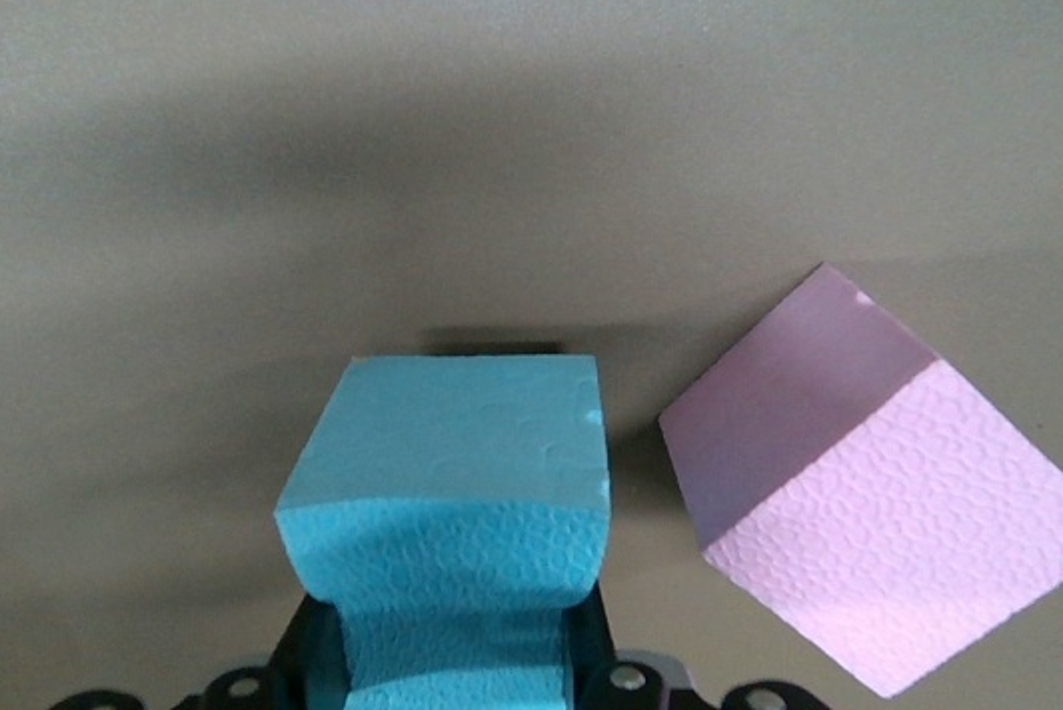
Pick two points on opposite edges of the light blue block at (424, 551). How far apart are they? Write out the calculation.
True span ≈ 5.4 cm
Opposite edges: (288, 551), (604, 551)
Apparent span = 604 - 288 = 316 px
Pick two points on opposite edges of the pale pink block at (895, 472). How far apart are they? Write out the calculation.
True span ≈ 5.7 cm
Opposite edges: (769, 605), (973, 391)
Apparent span = √((973 - 769)² + (605 - 391)²) = 296 px
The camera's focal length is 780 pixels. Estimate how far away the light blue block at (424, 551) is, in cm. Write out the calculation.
Distance = focal length · true span / apparent span = 780 · 5.4 / 316 = 13.3 cm
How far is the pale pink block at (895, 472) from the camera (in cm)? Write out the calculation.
Distance = focal length · true span / apparent span = 780 · 5.7 / 296 = 15.0 cm
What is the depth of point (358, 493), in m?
0.13
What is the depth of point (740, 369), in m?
0.19
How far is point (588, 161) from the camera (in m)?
0.18
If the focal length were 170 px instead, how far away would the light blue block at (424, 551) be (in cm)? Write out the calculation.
Distance = focal length · true span / apparent span = 170 · 5.4 / 316 = 2.9 cm
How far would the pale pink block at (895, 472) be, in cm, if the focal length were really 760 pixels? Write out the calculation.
Distance = focal length · true span / apparent span = 760 · 5.7 / 296 = 14.6 cm
